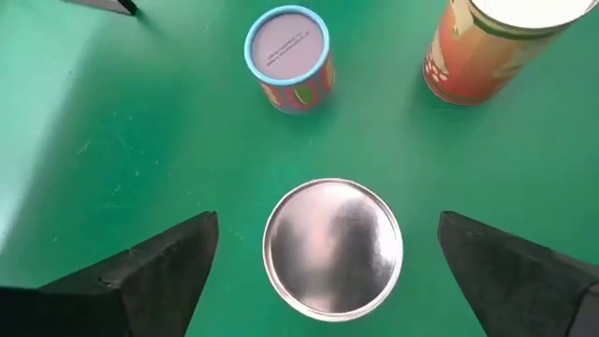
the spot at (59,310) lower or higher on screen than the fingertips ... lower
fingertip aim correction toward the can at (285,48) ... 23 mm to the left and 65 mm up
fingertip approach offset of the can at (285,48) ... 140 mm
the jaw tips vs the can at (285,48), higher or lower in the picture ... lower
